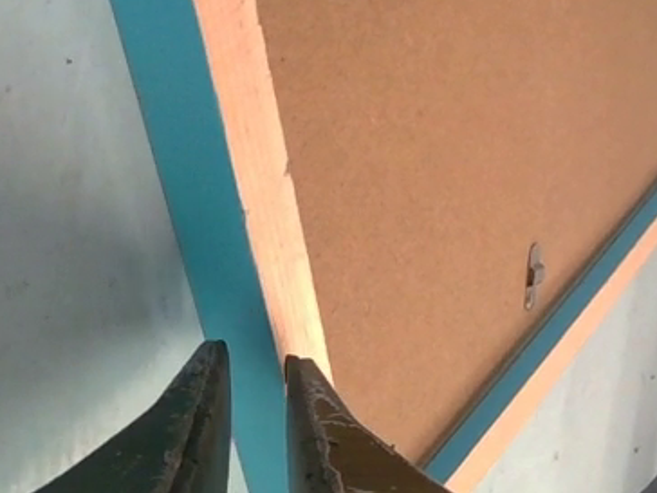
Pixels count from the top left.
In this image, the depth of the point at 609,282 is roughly 13.1 in.
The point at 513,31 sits 9.5 in from the camera.
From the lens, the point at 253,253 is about 5.7 in away.
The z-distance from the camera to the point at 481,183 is 9.4 in.
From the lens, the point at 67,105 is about 5.1 in away.
